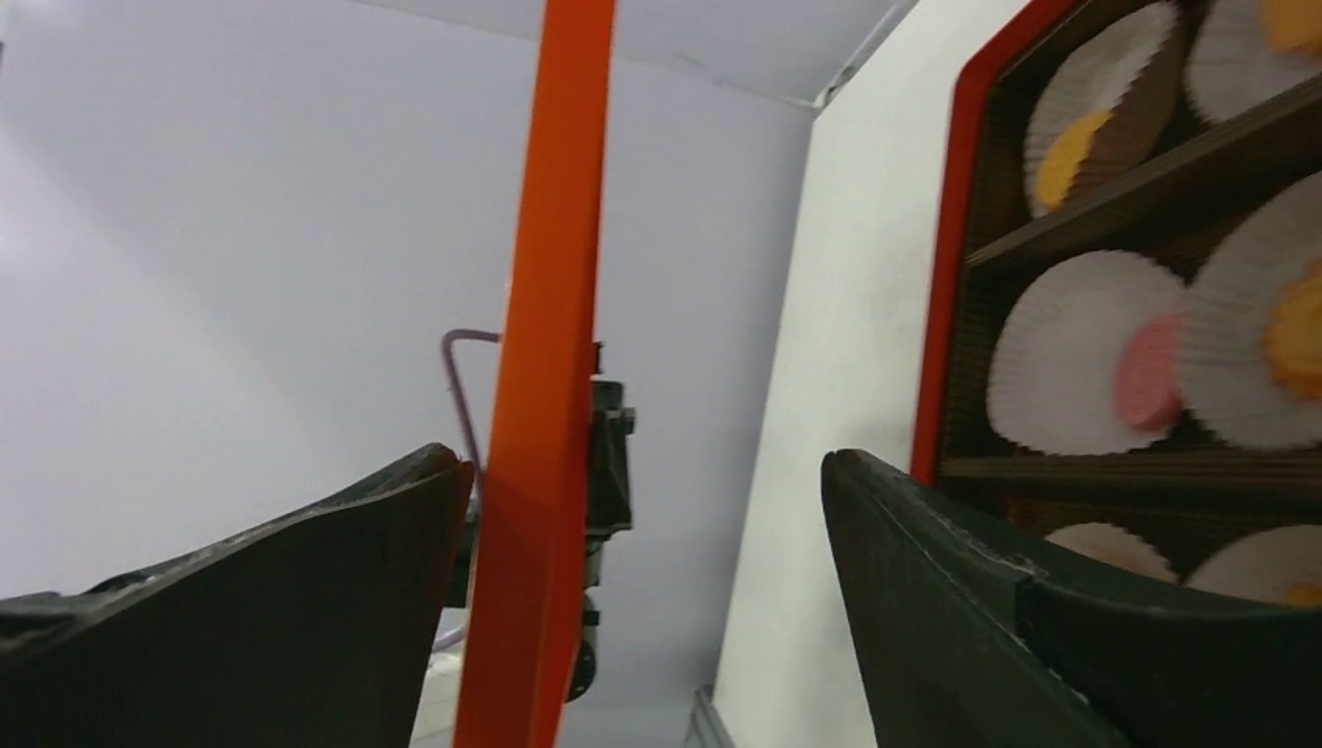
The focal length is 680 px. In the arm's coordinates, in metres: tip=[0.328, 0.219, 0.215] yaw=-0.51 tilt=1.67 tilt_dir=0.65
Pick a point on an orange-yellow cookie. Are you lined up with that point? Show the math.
Orange-yellow cookie: pixel (1071, 147)
Spot straight below the gripper: right of the image
Error right in the image ~ 0.085 m, after correcting for the viewing angle (in raw pixels, the point is left of the landing spot)
Error up in the image ~ 0.185 m
Image right, in the arm's axes = (cos(yaw), sin(yaw)) = (cos(-0.51), sin(-0.51)) = (0.873, -0.488)
Image up, in the arm's axes = (-sin(yaw), cos(yaw)) = (0.488, 0.873)
Move = error right * image right + error up * image up = 0.085 * (0.873, -0.488) + 0.185 * (0.488, 0.873) = (0.164, 0.120) m
Target = tip + move = (0.328, 0.219) + (0.164, 0.120) = (0.492, 0.339) m
Length of the move = sqrt(0.164**2 + 0.120**2) = 0.203 m
Lined up (within 0.02 m)? 0.203 >= 0.02, so no
